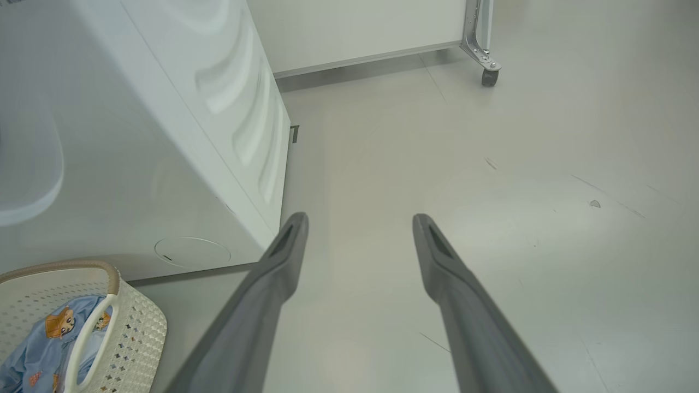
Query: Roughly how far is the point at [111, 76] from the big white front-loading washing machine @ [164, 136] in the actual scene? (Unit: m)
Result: 0.067 m
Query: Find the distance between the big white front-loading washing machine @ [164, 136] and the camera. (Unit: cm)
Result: 27.2 cm
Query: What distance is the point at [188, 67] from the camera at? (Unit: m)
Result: 0.317 m
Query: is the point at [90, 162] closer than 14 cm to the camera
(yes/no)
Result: No
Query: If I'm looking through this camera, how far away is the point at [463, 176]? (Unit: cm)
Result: 58.6 cm
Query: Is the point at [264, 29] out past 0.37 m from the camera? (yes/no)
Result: Yes
